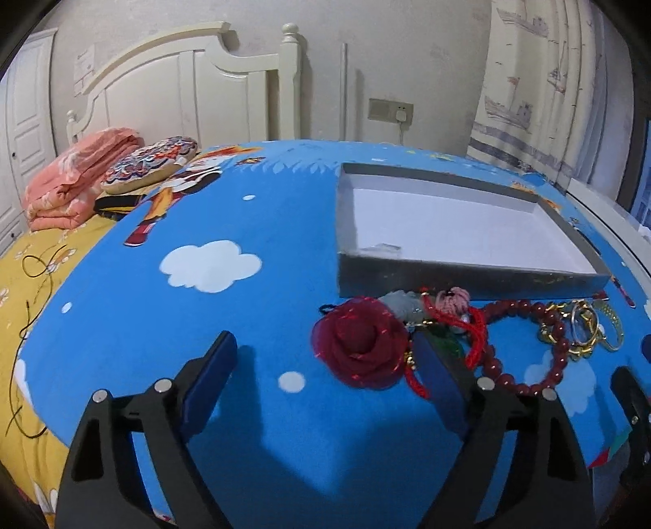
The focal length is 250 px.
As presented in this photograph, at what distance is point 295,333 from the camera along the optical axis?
0.437 feet

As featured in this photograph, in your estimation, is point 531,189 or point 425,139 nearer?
point 531,189

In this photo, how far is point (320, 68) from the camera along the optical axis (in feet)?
2.382

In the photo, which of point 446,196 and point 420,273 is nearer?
point 420,273

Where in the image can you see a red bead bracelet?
[525,346]

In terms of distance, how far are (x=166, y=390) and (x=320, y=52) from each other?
3.448 feet

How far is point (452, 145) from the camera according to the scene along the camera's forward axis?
0.858 meters

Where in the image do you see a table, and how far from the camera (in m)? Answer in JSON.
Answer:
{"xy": [195, 326], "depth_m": 0.134}

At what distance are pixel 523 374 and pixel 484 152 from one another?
74.6 centimetres

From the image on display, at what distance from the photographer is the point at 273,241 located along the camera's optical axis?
201 mm

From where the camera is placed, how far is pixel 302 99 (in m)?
0.814

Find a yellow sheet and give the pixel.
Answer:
(14, 276)

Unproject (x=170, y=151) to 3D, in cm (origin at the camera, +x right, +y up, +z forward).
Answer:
(-47.2, 35.8, 60.4)

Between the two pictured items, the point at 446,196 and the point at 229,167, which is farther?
the point at 229,167

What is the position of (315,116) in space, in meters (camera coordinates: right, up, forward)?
(-0.034, 0.591, 0.858)

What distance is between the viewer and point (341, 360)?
0.344 feet

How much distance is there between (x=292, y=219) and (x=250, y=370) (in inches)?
5.85

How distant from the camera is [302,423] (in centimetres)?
9.5

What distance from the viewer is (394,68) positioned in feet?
2.292

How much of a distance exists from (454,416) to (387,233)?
6.43 inches
